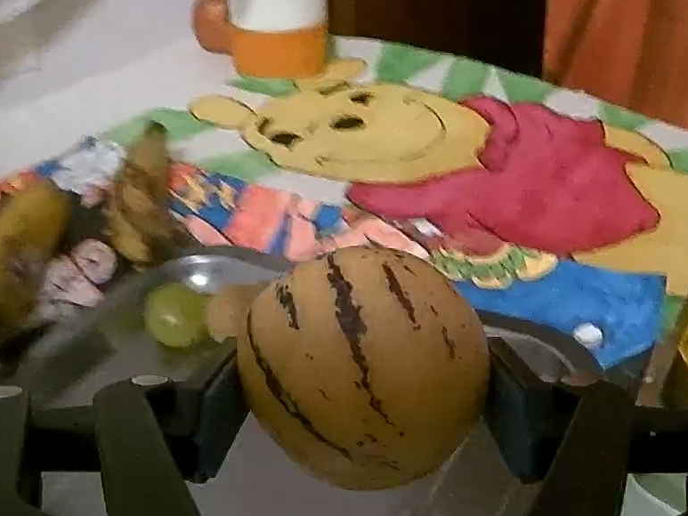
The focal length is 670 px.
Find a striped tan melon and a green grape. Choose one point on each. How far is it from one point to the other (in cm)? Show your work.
Striped tan melon: pixel (364, 364), depth ~ 11.1 cm
Green grape: pixel (171, 308), depth ~ 25.8 cm
Gap in the image plane ~ 7.9 cm
Depth gap = 25.8 - 11.1 = 14.7 cm
Total distance = sqrt(gap in the image plane**2 + depth gap**2) = sqrt(7.9**2 + 14.7**2) = 16.7 cm
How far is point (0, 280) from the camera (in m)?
0.254
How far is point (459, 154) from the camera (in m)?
0.407
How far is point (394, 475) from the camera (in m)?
0.114
